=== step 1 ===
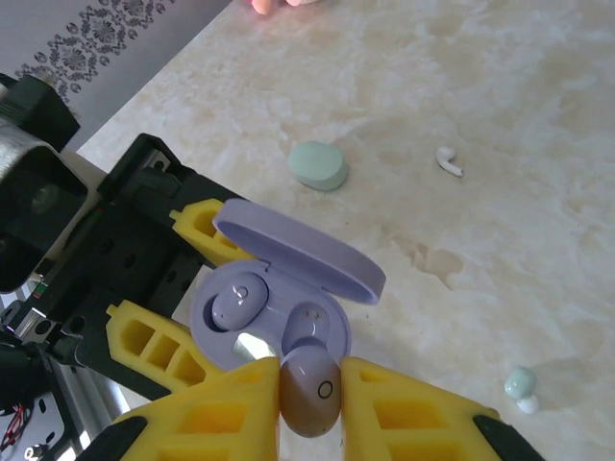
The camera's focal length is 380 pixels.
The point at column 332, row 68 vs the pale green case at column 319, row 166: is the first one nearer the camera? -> No
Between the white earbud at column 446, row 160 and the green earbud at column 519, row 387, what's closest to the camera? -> The green earbud, I think.
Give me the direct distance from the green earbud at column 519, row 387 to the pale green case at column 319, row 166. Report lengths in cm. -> Straight line: 23.5 centimetres.
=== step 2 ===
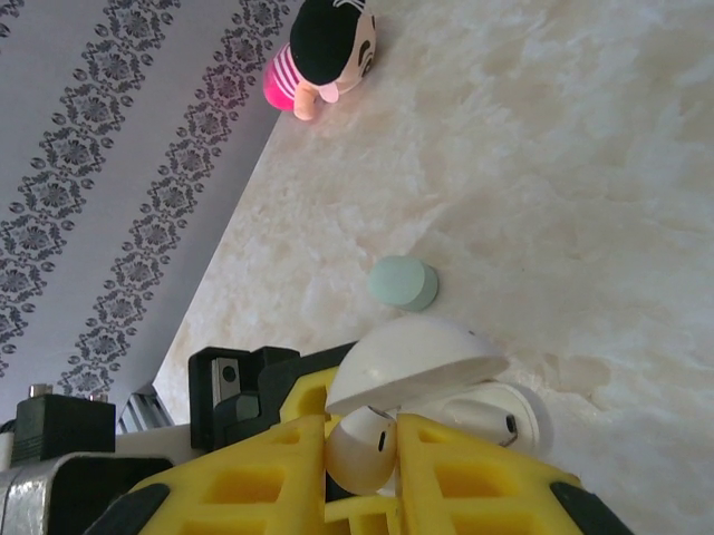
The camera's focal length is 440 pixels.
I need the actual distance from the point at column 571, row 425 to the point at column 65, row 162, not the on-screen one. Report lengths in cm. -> Somewhere around 61.6 centimetres.
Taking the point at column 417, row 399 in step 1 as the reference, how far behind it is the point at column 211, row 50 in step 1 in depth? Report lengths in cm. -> Estimated 48.4 centimetres.
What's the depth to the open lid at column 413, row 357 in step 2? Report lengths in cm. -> Maybe 9.8 centimetres.
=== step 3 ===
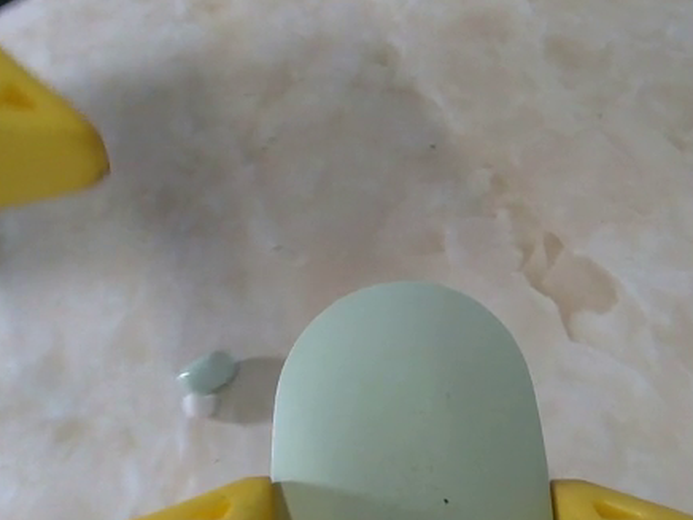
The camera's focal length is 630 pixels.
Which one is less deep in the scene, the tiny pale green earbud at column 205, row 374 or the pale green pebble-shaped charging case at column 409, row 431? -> The pale green pebble-shaped charging case is nearer.
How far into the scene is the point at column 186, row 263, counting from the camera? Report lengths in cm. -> 29.2 centimetres or so.
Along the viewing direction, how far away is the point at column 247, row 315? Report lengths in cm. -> Estimated at 27.1 centimetres.
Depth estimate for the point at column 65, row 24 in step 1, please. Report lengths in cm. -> It's 51.8 centimetres away.
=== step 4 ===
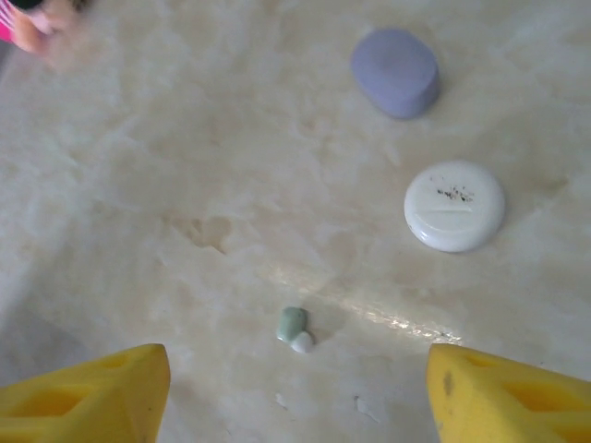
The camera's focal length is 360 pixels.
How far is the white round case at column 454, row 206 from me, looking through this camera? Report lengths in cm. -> 18.3 centimetres or so.
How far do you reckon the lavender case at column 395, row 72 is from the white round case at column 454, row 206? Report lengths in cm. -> My estimate is 8.8 centimetres.
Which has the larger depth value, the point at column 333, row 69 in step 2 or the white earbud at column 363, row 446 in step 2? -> The more distant is the point at column 333, row 69 in step 2.
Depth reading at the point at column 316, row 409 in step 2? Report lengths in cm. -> Roughly 13.4 centimetres from the viewpoint.
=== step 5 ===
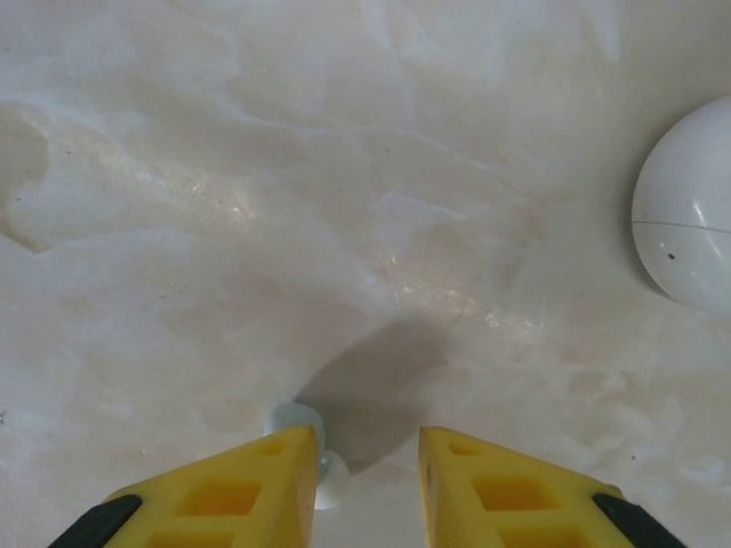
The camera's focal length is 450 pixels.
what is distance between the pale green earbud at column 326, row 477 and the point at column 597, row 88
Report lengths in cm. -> Somewhere around 10.9 centimetres.
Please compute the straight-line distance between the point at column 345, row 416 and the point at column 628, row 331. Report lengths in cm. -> Roughly 7.5 centimetres.
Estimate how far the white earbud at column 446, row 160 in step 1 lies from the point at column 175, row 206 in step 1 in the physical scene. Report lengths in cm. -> It comes to 26.1 centimetres.
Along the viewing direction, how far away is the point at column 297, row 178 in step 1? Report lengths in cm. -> It's about 37.6 centimetres away.
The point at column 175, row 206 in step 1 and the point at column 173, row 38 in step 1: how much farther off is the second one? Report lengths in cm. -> Looks like 46.9 centimetres.
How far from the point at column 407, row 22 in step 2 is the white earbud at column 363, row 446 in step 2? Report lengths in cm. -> About 52.6 centimetres.
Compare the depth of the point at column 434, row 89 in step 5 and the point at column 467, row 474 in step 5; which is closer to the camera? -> The point at column 467, row 474 in step 5 is nearer the lens.
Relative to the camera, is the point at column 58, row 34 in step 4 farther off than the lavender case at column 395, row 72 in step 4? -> Yes
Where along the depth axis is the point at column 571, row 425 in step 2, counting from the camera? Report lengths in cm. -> Roughly 25.7 centimetres from the viewpoint.
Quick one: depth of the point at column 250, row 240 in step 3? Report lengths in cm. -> About 28.7 centimetres from the camera.
